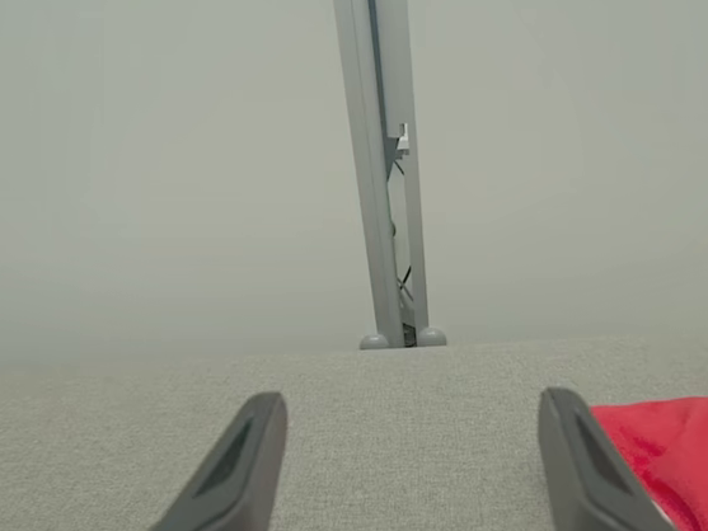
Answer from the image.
Pixel column 570, row 231 lies at roughly 75 centimeters from the camera.
Pixel column 418, row 271 lies at roughly 80 centimeters from the camera.
Pixel column 221, row 512 lies at roughly 8 centimeters from the camera.
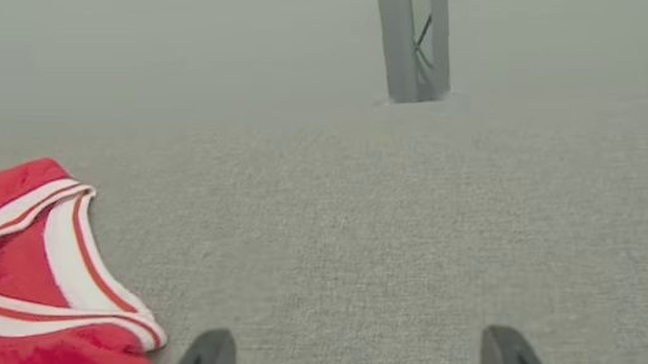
Pixel column 50, row 152 lies at roughly 43 centimeters from the camera.
Pixel column 66, row 169 lies at roughly 40 centimeters from the camera.
Pixel column 103, row 305 lies at roughly 26 centimeters from the camera.
